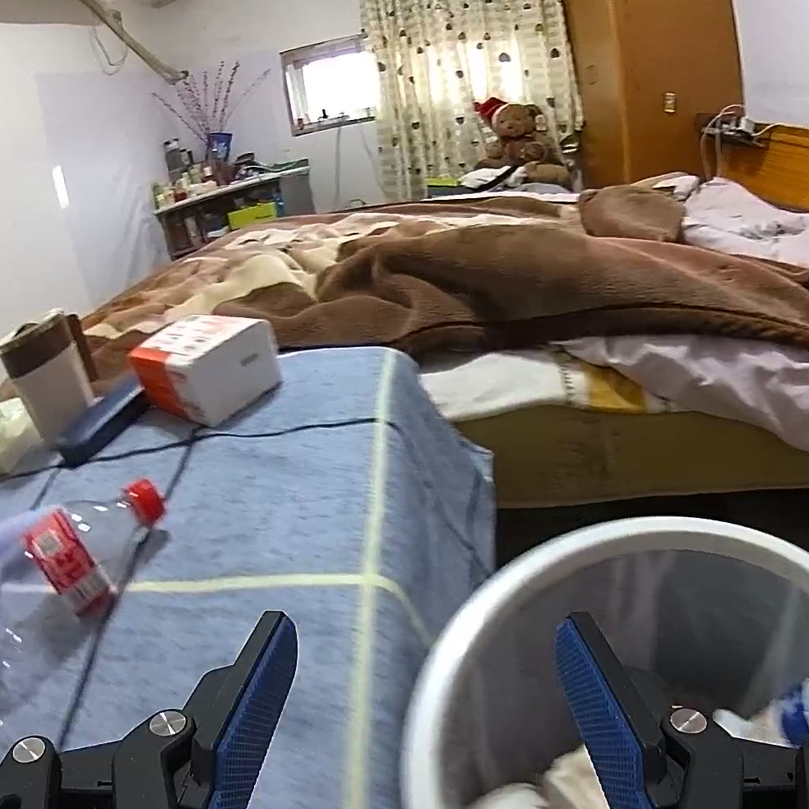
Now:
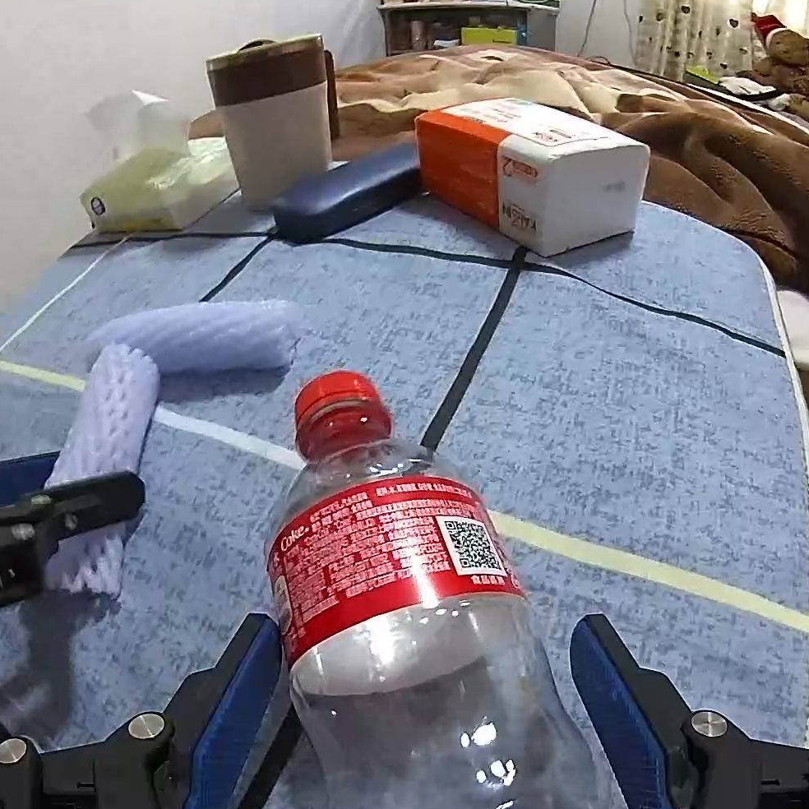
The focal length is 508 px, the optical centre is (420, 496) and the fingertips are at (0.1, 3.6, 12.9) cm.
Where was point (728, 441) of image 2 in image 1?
[306, 495]
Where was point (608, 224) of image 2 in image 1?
[256, 385]
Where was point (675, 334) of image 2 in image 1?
[281, 445]
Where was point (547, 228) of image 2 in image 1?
[207, 408]
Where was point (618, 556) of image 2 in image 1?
[218, 581]
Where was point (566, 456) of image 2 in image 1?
[196, 541]
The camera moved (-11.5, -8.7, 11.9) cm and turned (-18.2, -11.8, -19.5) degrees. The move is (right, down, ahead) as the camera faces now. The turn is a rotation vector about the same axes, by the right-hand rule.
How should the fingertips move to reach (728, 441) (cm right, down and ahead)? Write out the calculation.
In image 1: (306, 495)
Lens distortion: too large to triangulate
Depth by eye ≈ 18.0 cm
Right of the camera ≈ 12.7 cm
Down from the camera ≈ -2.2 cm
From the fingertips = (right, down, depth) - fingertips = (12.7, -2.2, 18.0) - (0.1, 3.6, 12.9) = (12.6, -5.8, 5.1) cm
Between the fingers? no
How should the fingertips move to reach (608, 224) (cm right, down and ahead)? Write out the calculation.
In image 1: (256, 385)
Lens distortion: too large to triangulate
Depth by eye ≈ 26.4 cm
Right of the camera ≈ 11.6 cm
Down from the camera ≈ -16.7 cm
From the fingertips = (right, down, depth) - fingertips = (11.6, -16.7, 26.4) - (0.1, 3.6, 12.9) = (11.5, -20.3, 13.5) cm
Between the fingers? no
